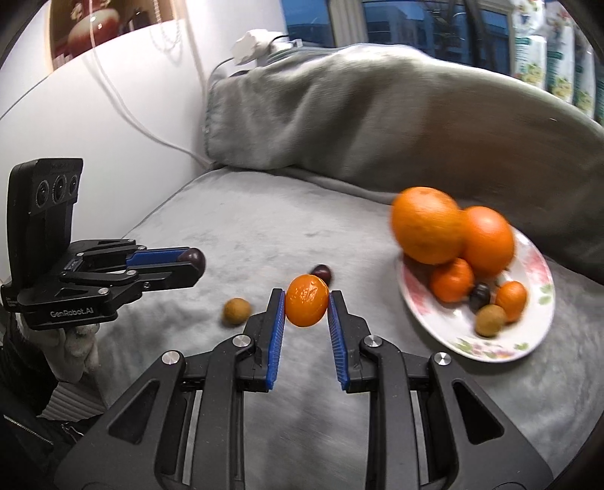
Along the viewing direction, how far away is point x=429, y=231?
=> 15.2 cm.
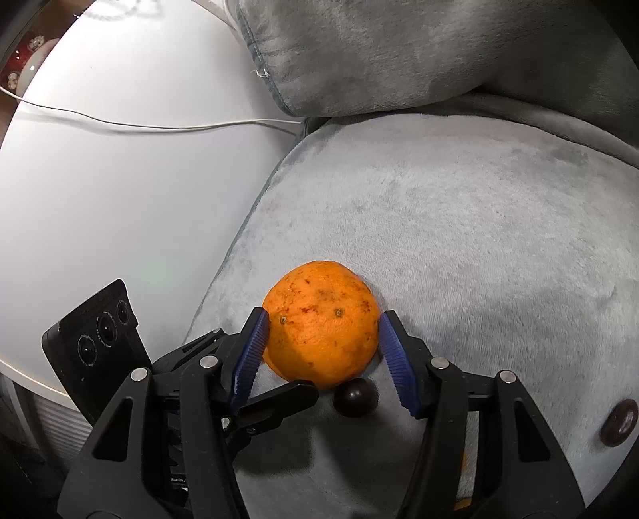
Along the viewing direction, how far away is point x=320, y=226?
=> 20.0 cm.
